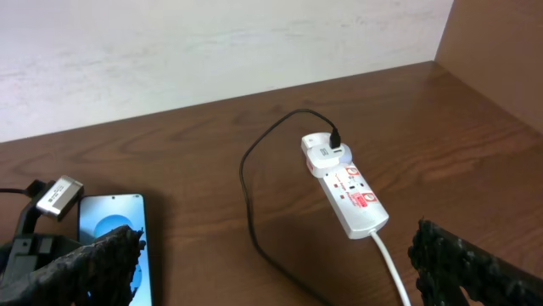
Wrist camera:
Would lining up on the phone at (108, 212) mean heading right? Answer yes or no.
no
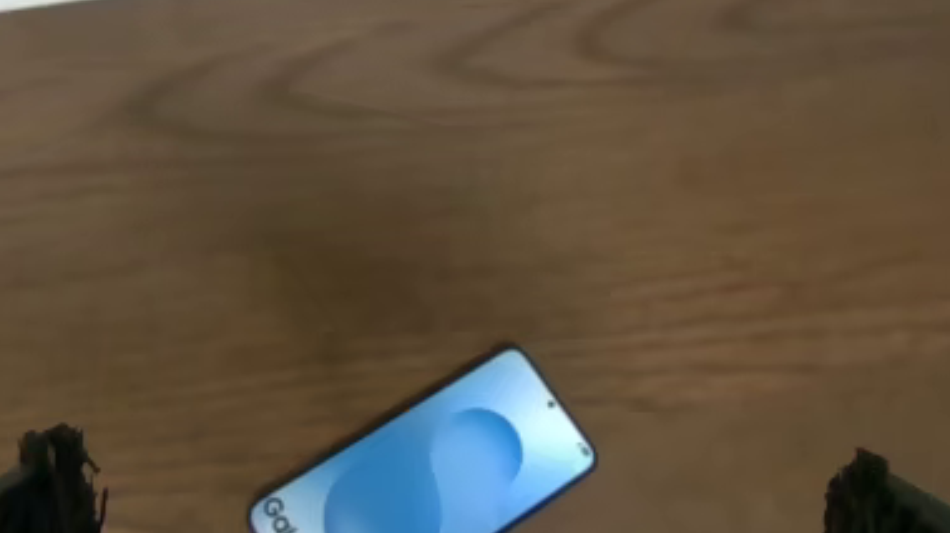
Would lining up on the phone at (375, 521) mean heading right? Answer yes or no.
no
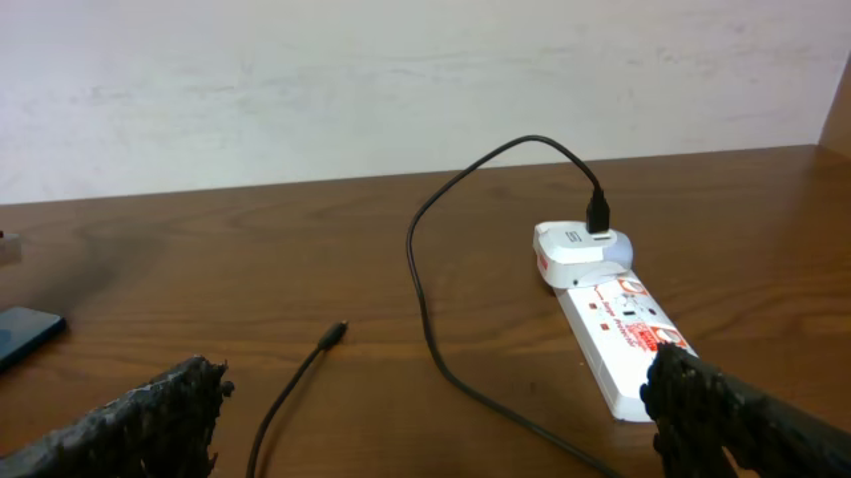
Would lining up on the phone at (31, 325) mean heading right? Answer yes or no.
no
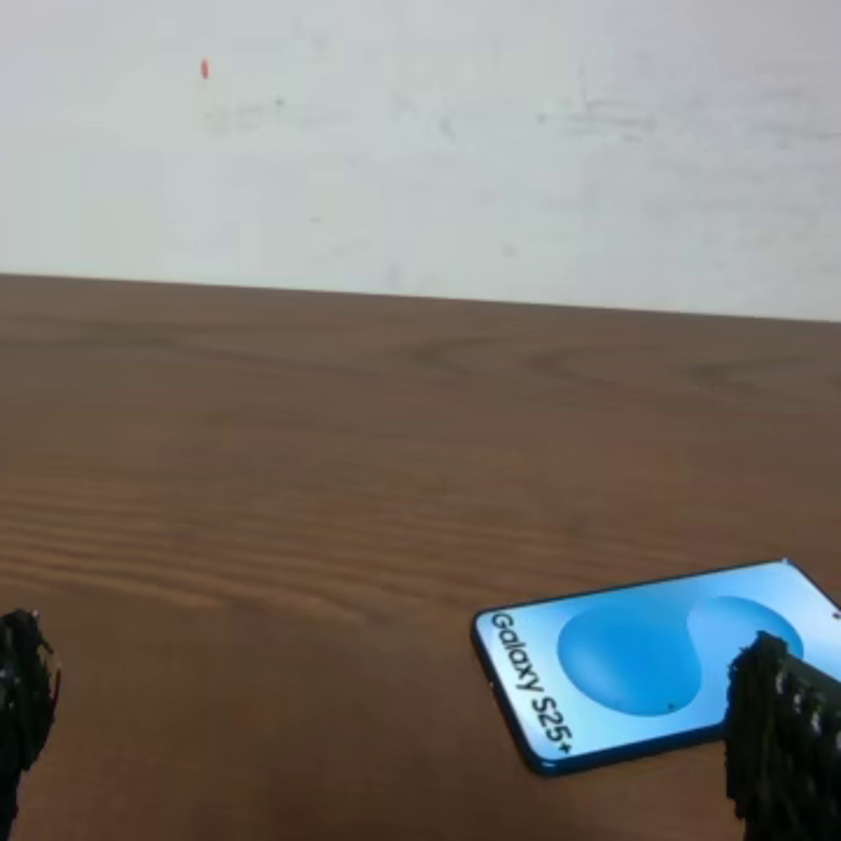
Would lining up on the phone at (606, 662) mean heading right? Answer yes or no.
yes
